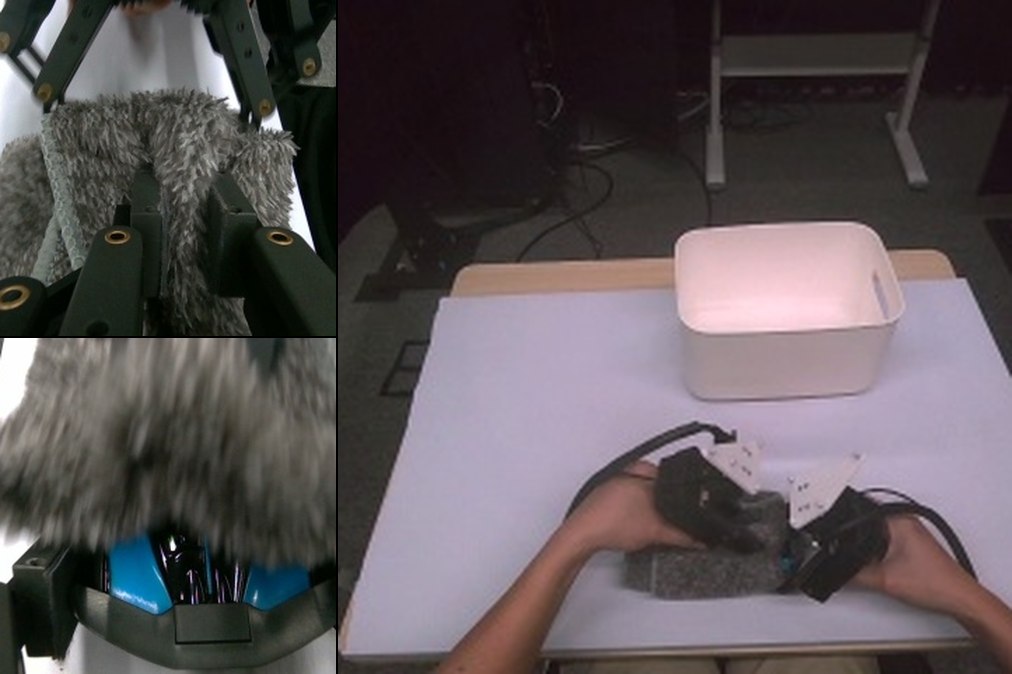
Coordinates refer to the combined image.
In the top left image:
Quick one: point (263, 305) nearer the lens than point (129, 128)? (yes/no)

yes

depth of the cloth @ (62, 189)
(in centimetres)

8.6

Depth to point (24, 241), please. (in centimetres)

9.6

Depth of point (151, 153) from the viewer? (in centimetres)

8.5

